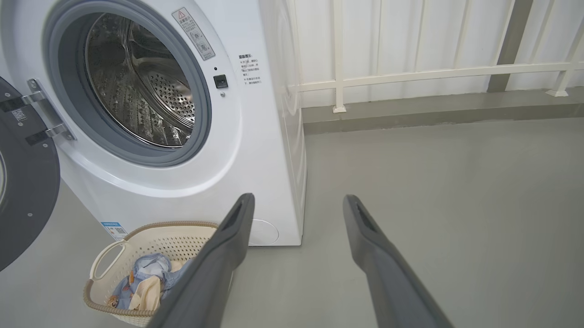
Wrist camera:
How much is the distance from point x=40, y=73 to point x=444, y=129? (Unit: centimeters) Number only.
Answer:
137
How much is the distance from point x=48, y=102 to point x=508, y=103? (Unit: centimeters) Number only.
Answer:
165
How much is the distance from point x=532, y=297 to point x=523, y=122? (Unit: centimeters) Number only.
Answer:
95
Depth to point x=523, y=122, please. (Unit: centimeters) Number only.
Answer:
101
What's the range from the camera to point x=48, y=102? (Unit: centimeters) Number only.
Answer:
44
